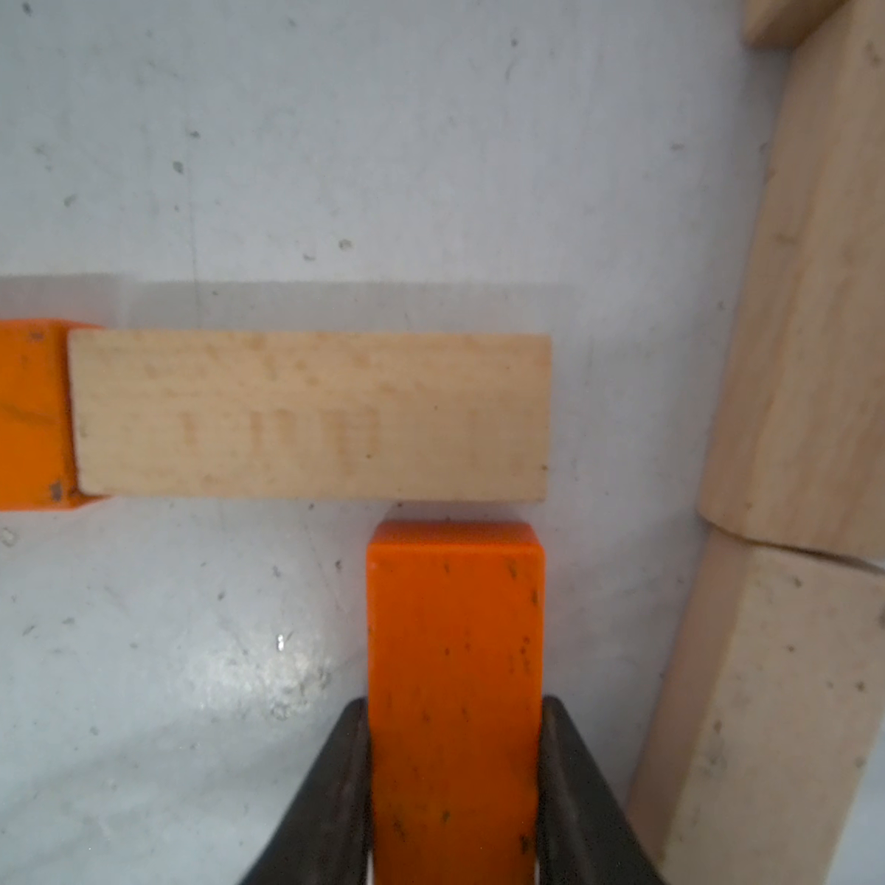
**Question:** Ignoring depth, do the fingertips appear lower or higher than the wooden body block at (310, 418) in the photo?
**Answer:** lower

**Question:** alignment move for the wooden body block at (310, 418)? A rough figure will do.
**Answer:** left: 0.02m, then up: 0.06m

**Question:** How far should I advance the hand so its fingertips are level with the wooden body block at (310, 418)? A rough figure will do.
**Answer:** 0.01m

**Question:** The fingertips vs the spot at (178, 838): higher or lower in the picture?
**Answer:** higher

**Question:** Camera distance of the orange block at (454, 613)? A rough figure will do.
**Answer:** 0.08m

